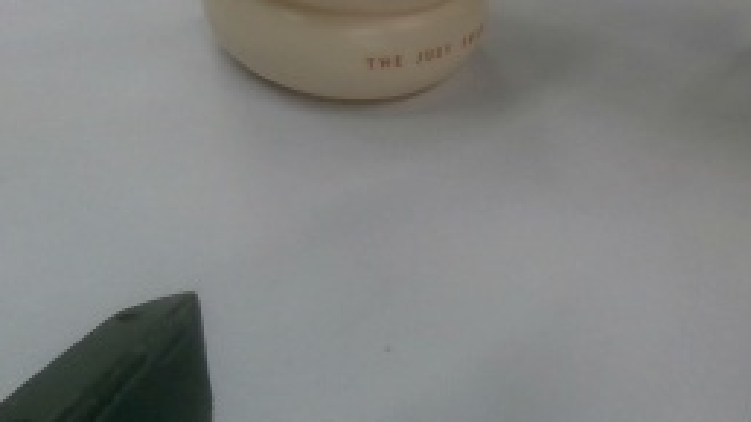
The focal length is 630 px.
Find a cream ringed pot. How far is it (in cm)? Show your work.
Location: (333, 53)
Opposite edges: (211, 22), (475, 43)
Apparent size = sqrt((475 - 211)^2 + (43 - 22)^2) = 265 px
Real size ≈ 8.9 cm
Depth = focal length * real size / apparent size = 630 * 8.9 / 265 = 21.2 cm
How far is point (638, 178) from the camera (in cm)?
21.7
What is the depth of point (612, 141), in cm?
22.9
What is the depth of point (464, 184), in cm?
20.4
